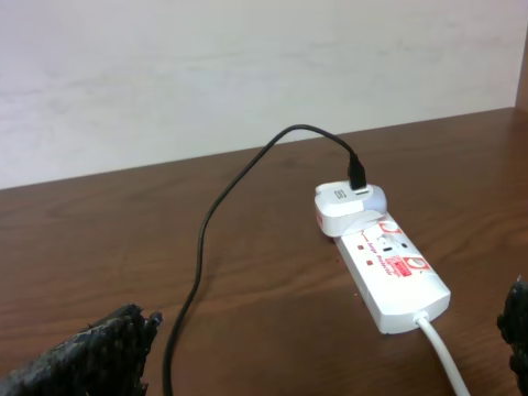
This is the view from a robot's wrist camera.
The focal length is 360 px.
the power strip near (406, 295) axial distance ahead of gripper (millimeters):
156
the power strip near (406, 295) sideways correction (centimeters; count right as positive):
8
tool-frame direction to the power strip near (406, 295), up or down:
down
